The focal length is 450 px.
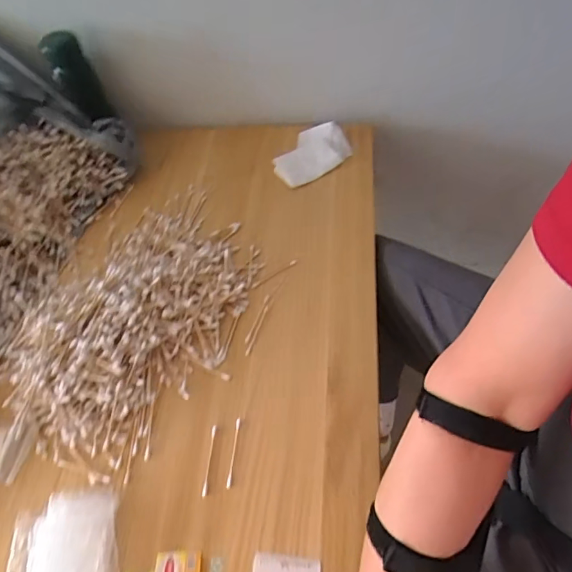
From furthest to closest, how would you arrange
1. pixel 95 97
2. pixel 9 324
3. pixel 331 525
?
pixel 95 97 > pixel 9 324 > pixel 331 525

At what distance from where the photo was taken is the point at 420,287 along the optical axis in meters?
0.535

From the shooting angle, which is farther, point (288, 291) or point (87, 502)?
point (288, 291)

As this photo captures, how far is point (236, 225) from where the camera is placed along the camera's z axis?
618 millimetres

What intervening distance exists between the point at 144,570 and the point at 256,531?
10.7 centimetres

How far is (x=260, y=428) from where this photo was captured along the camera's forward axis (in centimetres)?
49.1

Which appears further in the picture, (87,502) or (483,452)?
(87,502)

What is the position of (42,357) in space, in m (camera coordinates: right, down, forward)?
(-0.269, 0.078, 0.503)

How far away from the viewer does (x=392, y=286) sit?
0.558 meters

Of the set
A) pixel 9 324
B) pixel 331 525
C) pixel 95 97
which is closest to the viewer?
pixel 331 525

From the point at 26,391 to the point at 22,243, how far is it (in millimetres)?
212

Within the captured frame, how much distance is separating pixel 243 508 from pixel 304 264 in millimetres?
287

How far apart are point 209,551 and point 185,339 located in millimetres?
219

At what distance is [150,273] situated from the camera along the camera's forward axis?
1.826 ft

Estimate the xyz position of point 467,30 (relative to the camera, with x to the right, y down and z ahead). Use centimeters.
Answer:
(19.2, -27.0, 46.9)

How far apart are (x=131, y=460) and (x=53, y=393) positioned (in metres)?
0.115

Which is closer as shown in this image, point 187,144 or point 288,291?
point 288,291

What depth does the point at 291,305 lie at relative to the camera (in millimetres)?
557

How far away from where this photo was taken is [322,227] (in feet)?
1.989

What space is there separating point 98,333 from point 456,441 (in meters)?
0.392

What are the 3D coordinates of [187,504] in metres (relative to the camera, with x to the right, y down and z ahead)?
(-0.097, 0.214, 0.451)

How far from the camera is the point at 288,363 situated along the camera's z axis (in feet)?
1.710

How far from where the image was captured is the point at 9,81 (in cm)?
62.3
